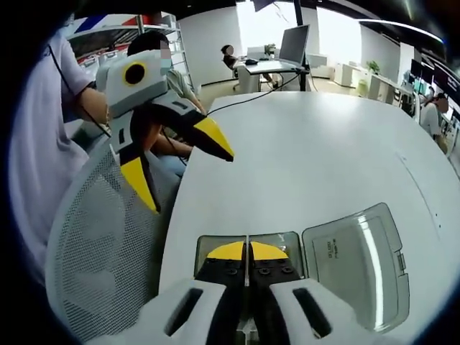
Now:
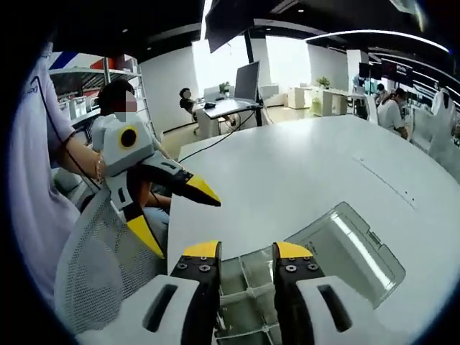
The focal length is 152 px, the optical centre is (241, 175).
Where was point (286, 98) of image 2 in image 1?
[333, 72]
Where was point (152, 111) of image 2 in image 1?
[191, 64]
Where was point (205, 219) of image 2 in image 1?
[222, 179]
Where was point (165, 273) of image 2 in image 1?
[166, 232]
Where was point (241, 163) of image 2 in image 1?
[275, 124]
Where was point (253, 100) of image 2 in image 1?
[298, 64]
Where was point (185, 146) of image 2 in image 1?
[219, 99]
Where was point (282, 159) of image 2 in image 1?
[322, 131]
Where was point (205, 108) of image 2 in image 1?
[247, 63]
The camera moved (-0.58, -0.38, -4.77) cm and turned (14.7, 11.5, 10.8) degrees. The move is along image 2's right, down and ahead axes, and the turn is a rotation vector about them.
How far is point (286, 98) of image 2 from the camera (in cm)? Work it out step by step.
Same point in image 1: (333, 72)
Lens distortion: too large to triangulate
Depth by eye ~ 438.9 cm
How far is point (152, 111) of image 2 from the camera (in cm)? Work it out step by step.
Same point in image 1: (191, 64)
Lens distortion: too large to triangulate
Depth by eye ~ 381.6 cm
